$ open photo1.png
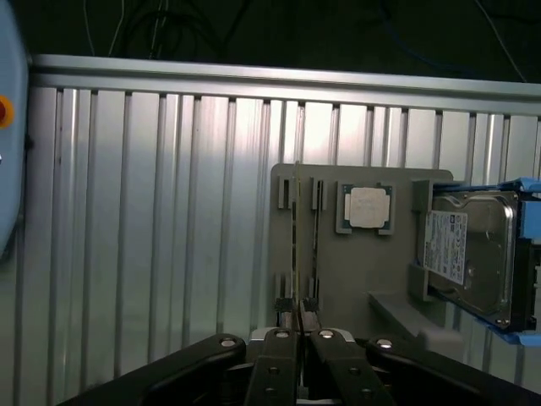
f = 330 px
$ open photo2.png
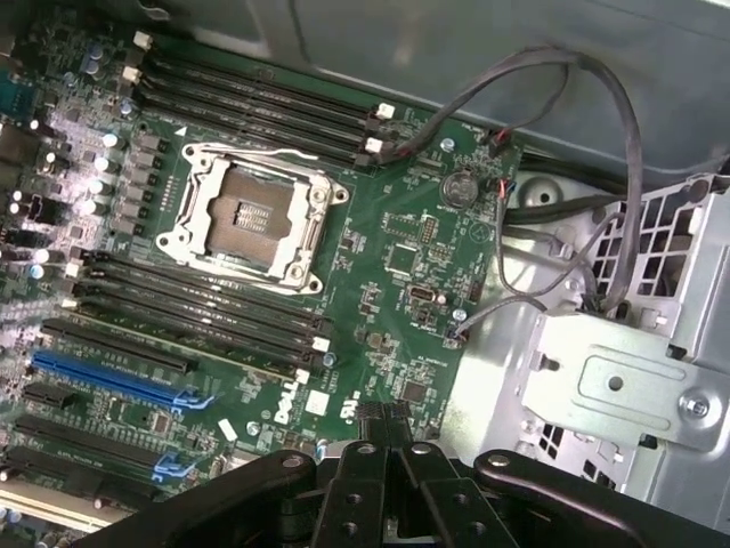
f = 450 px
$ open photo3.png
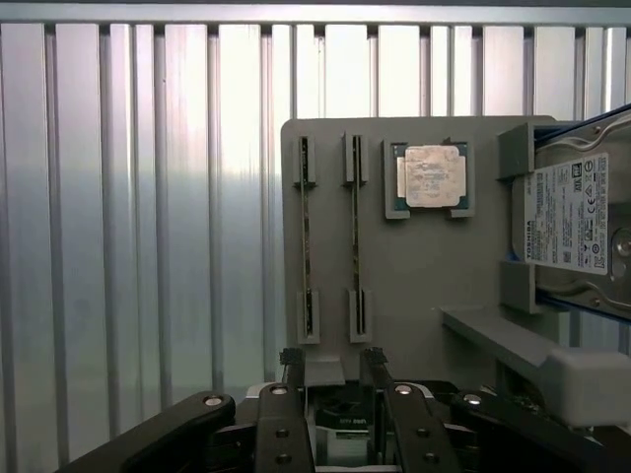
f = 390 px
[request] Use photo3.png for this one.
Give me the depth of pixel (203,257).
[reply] 11.4in
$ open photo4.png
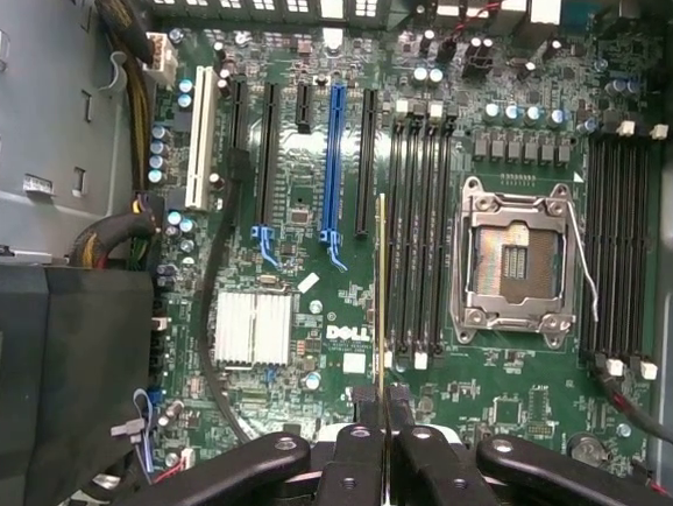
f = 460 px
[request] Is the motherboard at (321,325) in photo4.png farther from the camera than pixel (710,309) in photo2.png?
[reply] yes
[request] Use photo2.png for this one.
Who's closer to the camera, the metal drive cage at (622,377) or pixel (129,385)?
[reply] the metal drive cage at (622,377)
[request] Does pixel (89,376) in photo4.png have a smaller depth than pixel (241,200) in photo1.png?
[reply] yes
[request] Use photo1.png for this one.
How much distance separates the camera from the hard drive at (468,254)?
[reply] 10.8in
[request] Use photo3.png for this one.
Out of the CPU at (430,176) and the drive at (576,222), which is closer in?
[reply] the drive
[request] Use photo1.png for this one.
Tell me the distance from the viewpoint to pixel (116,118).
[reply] 15.0in
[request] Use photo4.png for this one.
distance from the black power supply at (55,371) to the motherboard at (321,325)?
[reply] 5.8in
